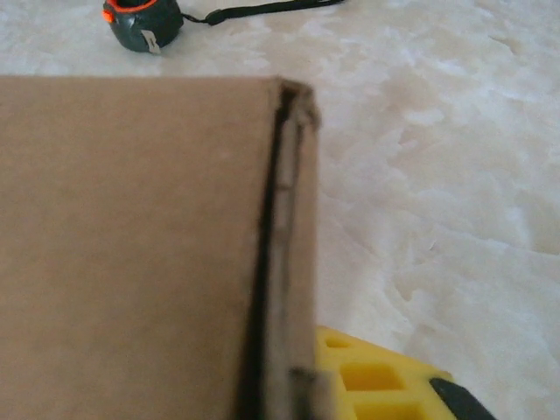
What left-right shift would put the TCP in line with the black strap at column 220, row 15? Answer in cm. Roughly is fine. left: 5 cm
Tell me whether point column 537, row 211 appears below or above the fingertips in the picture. above
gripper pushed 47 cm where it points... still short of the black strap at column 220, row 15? no
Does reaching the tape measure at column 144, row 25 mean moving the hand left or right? left
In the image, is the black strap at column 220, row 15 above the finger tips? yes
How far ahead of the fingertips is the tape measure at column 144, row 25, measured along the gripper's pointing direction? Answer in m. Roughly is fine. 0.23 m
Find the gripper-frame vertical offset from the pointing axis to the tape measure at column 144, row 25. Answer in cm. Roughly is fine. up: 9 cm
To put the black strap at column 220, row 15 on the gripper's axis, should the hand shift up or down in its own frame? up
